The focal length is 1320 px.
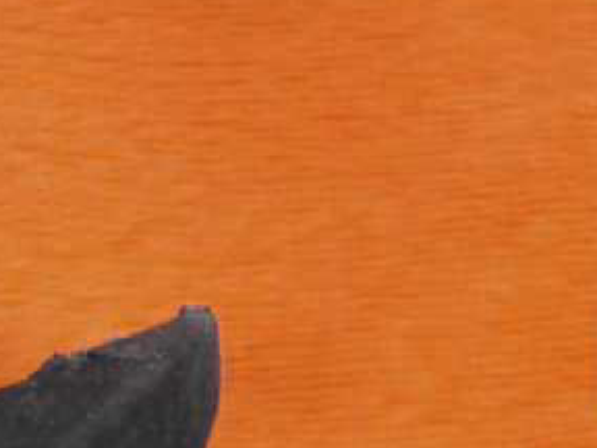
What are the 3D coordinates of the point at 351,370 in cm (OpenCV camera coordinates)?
(0.9, 2.4, 21.9)

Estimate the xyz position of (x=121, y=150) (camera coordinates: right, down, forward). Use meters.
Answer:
(-0.030, -0.013, 0.230)

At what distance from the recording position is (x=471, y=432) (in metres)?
0.216

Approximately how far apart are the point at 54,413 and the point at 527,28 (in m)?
0.153

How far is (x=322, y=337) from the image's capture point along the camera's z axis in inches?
8.69

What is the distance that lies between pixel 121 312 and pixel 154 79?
0.139 ft

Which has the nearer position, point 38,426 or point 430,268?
point 38,426

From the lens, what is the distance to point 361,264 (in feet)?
0.737

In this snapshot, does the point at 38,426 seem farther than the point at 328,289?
No

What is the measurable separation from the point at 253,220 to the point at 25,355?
0.145 feet

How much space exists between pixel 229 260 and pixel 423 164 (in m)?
0.038

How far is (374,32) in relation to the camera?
238mm

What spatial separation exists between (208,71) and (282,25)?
1.6cm

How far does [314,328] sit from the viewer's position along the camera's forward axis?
0.221 metres

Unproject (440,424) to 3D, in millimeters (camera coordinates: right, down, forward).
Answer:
(23, 33, 216)

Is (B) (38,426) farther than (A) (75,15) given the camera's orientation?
No

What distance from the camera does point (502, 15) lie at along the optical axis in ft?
0.786

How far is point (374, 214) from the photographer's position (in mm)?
228

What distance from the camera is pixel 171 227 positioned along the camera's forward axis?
0.226 m

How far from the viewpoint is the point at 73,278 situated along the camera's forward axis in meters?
0.222
